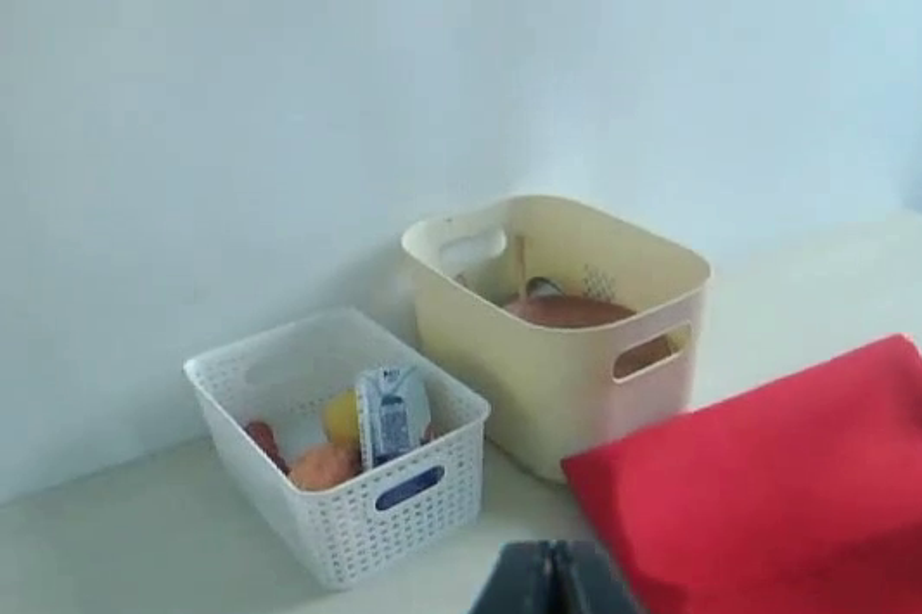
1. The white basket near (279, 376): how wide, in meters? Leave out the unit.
0.175
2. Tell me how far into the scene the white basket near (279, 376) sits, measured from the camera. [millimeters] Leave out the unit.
702
